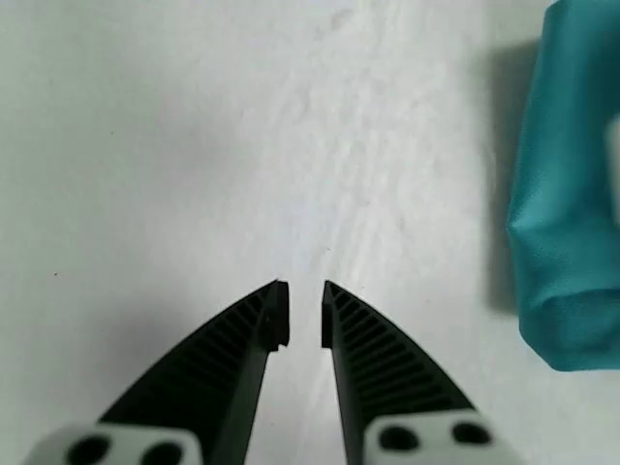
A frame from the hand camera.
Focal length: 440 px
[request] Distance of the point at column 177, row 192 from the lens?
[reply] 20.7 cm.
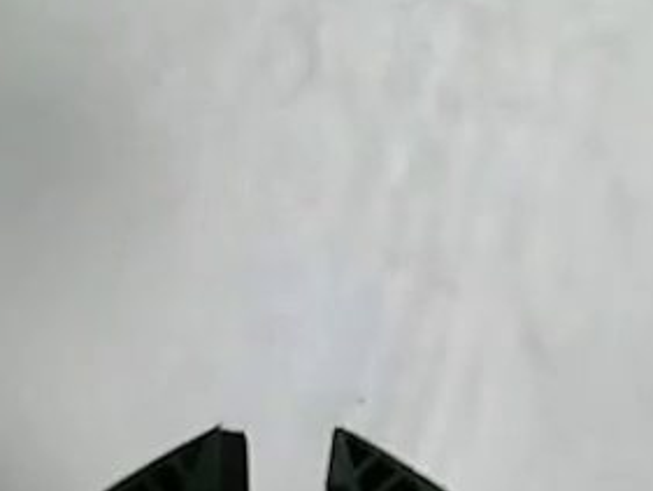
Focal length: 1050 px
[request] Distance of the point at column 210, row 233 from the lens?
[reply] 20.2 cm.
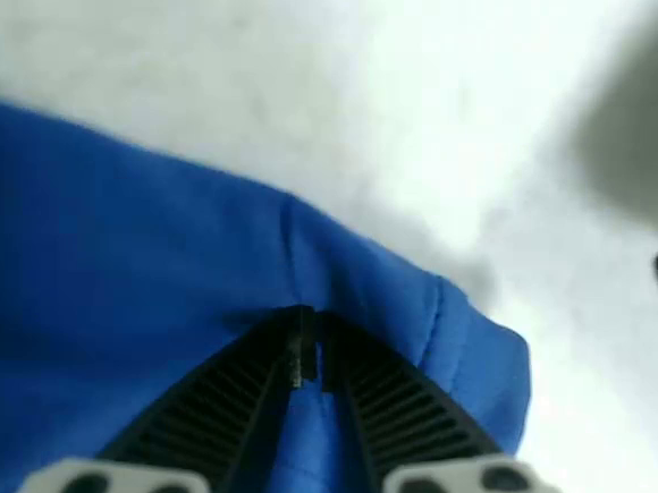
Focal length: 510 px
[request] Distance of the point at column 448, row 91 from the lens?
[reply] 11.4 cm.
